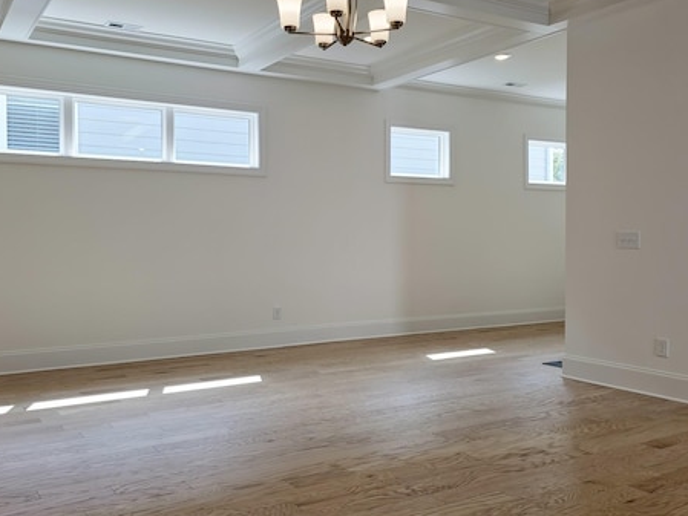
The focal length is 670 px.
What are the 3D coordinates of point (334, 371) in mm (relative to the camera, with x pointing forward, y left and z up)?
(5537, 75, -937)

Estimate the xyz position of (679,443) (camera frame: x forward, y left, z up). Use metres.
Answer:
(3.56, -1.78, -0.98)

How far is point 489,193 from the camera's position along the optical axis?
808 centimetres

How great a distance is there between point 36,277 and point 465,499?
4221 millimetres

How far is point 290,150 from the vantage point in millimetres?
6742

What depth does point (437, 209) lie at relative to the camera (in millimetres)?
7698

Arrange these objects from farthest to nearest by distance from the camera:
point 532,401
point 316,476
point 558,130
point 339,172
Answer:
point 558,130 → point 339,172 → point 532,401 → point 316,476

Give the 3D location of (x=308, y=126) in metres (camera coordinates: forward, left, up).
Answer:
(6.84, 0.36, 1.36)

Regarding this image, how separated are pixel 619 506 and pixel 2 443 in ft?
10.3

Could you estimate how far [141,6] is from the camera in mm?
4919

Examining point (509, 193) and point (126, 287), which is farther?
point (509, 193)

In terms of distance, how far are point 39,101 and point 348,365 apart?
11.4ft

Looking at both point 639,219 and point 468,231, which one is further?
point 468,231

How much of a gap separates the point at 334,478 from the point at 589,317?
8.95ft

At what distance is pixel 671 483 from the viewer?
2.99m

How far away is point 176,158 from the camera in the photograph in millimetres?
6217

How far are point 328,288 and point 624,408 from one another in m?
3.41

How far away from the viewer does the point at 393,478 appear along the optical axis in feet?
10.1

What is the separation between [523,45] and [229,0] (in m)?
2.55

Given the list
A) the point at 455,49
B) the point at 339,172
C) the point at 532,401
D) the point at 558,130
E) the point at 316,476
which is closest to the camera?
the point at 316,476

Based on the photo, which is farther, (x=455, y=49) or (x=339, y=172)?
(x=339, y=172)

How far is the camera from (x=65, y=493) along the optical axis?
2.94m

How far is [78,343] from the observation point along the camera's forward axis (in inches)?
227
